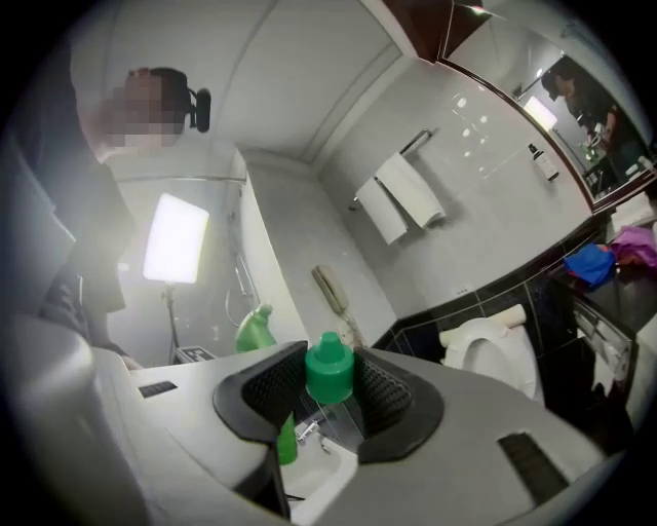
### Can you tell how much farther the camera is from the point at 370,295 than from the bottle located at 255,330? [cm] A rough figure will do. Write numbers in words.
Sixty-four centimetres.

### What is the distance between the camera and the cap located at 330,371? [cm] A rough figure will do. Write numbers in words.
Nine centimetres.

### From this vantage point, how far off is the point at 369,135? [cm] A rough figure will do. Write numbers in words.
Eighty centimetres.

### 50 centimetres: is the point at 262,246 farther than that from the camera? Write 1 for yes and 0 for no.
1

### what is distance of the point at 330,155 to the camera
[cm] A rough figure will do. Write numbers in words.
One hundred four centimetres.

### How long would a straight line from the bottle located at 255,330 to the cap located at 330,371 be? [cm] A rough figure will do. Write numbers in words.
Fifteen centimetres.

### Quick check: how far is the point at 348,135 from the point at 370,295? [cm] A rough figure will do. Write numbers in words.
One hundred eight centimetres.

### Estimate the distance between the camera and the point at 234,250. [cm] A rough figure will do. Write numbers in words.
One hundred four centimetres.

